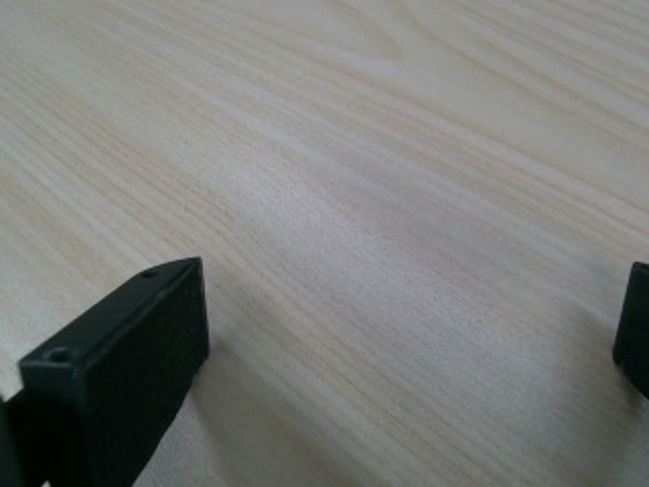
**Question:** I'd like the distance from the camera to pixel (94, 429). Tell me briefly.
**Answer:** Along the camera's viewing axis, pixel (94, 429) is 0.054 meters out.

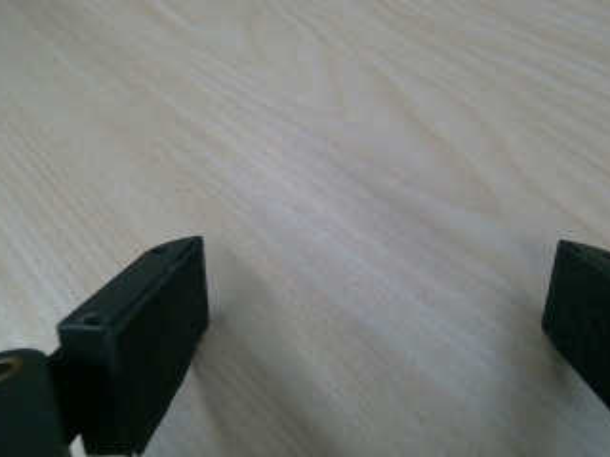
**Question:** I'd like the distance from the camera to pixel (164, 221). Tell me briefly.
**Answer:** Along the camera's viewing axis, pixel (164, 221) is 0.119 meters out.

